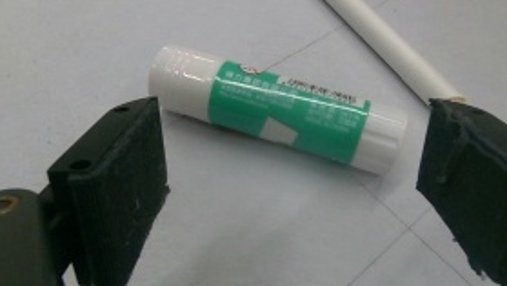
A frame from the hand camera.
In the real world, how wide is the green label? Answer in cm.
2.2 centimeters
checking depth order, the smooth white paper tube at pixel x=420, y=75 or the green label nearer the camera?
the green label
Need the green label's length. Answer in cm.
5.5 centimeters
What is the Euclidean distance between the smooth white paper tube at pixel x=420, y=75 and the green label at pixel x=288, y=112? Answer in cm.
6.8 centimeters
